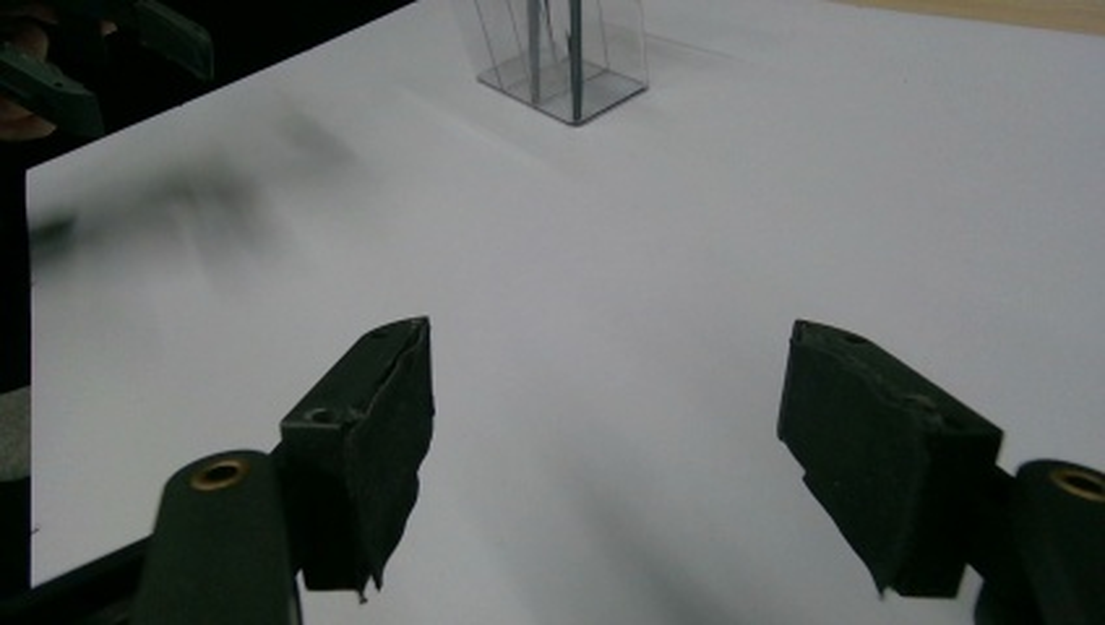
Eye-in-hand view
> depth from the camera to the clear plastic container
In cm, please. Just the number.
30.1
